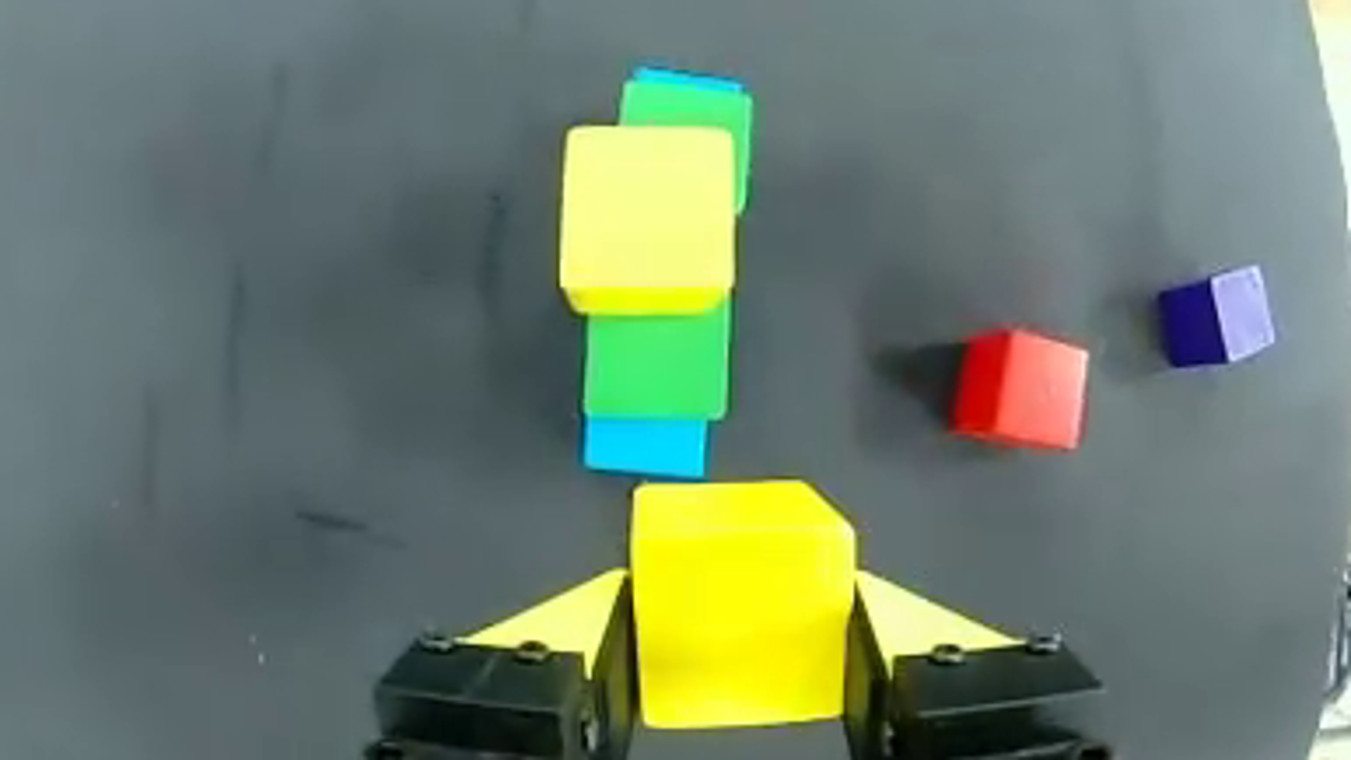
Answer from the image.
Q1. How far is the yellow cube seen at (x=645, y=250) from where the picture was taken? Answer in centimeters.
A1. 12.9 cm, roughly.

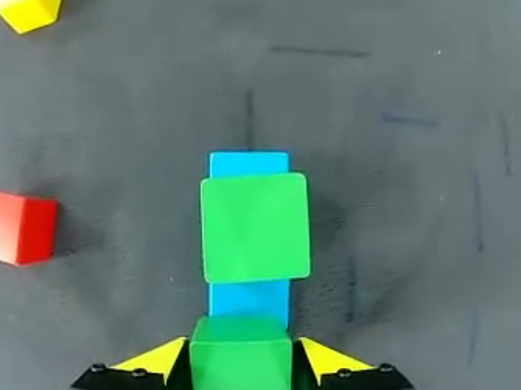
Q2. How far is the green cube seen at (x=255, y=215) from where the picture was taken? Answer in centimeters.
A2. 9.0 cm, roughly.

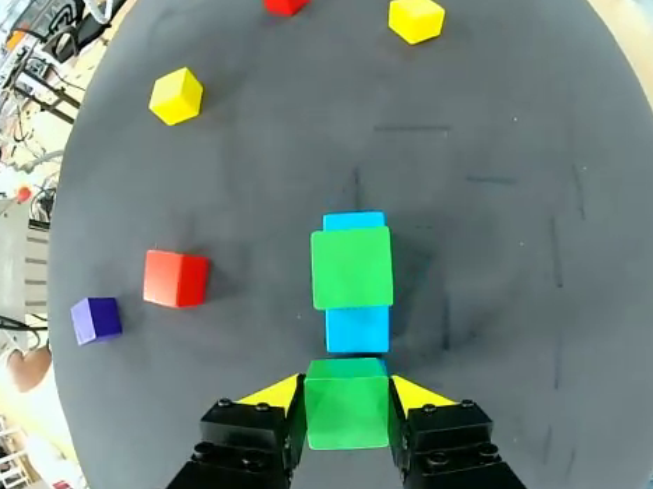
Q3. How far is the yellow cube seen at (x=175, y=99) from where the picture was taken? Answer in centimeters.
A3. 15.4 cm, roughly.

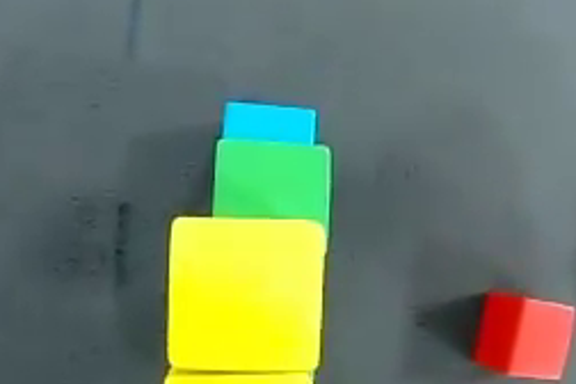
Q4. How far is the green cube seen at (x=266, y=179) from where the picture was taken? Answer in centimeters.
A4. 12.4 cm, roughly.

